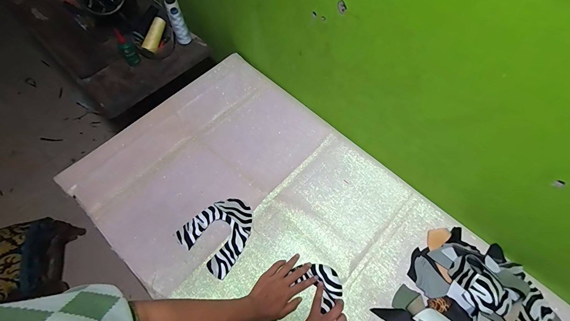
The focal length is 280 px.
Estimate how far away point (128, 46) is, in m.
0.839
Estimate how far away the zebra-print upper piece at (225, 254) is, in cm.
66.6
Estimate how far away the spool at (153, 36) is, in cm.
88.2
